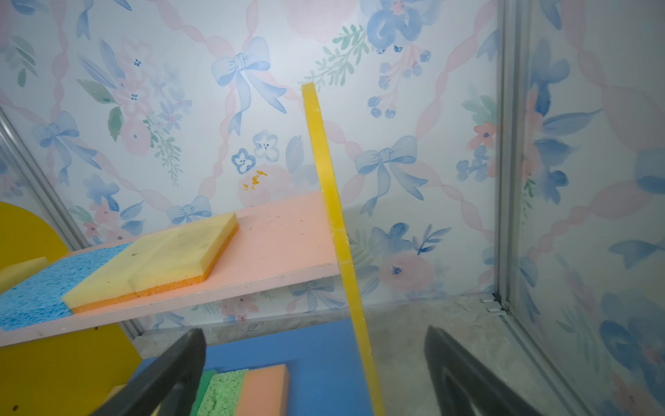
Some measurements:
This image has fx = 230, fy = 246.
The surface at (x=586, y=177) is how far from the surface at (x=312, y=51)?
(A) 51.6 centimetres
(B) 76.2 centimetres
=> (A)
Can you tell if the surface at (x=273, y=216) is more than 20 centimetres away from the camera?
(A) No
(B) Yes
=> (B)
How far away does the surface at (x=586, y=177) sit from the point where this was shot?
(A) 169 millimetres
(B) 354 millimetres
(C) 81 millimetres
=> (B)
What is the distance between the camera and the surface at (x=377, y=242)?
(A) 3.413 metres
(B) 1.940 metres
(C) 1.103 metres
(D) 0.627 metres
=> (D)
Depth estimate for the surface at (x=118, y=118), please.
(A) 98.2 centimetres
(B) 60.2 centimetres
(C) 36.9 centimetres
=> (B)
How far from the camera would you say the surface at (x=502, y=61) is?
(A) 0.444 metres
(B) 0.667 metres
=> (A)
